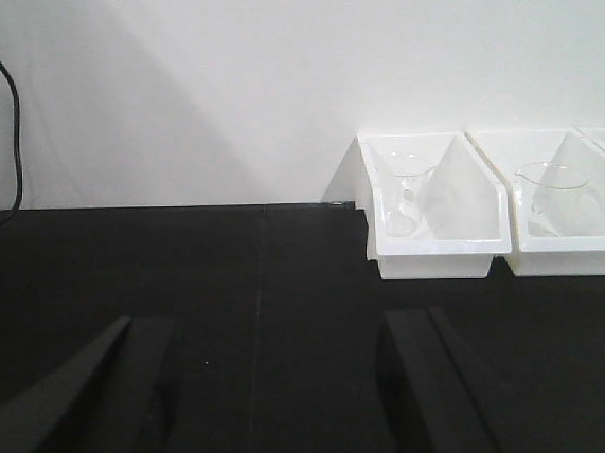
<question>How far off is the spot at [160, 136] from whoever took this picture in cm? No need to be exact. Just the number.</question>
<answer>75</answer>
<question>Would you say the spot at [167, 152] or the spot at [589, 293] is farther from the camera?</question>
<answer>spot at [167, 152]</answer>
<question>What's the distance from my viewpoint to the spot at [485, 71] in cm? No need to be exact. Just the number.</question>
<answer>73</answer>
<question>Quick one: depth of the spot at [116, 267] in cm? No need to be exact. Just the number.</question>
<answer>67</answer>
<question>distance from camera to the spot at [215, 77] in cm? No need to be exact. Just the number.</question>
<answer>72</answer>
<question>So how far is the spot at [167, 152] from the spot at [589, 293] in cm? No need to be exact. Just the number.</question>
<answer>58</answer>
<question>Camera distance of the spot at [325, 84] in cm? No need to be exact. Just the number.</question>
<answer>73</answer>
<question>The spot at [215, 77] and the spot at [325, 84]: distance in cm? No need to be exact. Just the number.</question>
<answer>15</answer>
